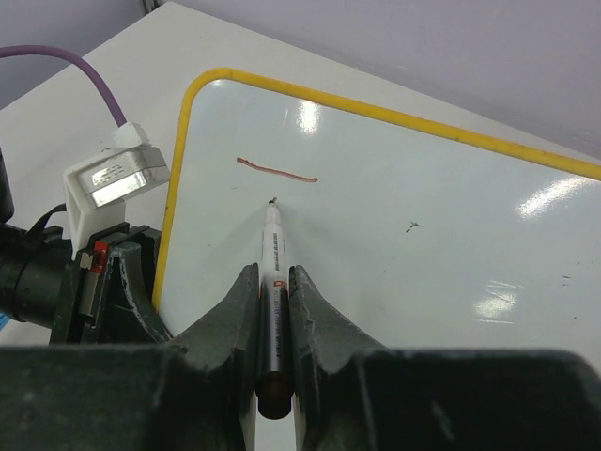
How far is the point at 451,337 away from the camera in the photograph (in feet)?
0.691

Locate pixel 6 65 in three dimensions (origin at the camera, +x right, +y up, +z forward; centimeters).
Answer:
(-43.4, 23.6, 57.3)

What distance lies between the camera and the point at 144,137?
25.0 centimetres

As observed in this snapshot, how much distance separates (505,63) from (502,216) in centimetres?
41.1

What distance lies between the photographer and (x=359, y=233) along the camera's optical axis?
0.686 feet

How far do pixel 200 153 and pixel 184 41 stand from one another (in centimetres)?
50.4

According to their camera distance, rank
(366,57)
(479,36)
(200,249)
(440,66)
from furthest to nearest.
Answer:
(366,57)
(440,66)
(479,36)
(200,249)

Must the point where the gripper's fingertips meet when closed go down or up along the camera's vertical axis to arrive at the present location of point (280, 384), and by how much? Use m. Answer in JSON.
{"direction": "down", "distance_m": 0.020}

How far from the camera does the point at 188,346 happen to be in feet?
0.246

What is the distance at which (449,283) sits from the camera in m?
0.204

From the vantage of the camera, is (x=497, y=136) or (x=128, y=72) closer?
(x=497, y=136)

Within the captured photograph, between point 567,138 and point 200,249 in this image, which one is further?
point 567,138

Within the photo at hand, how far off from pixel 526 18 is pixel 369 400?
55.8 cm

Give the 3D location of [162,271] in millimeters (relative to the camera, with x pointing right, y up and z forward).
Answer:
(-89, -29, 258)

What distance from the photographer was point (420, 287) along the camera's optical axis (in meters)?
0.208

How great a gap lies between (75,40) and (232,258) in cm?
62.4

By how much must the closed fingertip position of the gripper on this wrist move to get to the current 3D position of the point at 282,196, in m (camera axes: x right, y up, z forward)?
(-0.001, 0.033, 0.068)

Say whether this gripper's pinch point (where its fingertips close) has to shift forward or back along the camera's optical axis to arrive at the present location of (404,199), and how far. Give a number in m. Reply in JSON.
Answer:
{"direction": "forward", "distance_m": 0.048}

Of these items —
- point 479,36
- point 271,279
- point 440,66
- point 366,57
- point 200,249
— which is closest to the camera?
point 271,279

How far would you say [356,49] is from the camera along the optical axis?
0.602 m

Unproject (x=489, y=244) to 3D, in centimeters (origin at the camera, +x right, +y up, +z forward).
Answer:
(8.8, -0.9, 19.4)

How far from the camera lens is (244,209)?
227mm

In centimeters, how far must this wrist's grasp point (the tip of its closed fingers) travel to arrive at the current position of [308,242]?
7.2

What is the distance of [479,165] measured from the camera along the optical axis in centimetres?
18.5

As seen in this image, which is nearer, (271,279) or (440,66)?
(271,279)

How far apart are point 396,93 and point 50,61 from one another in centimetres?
54.4

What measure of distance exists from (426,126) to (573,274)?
95 mm
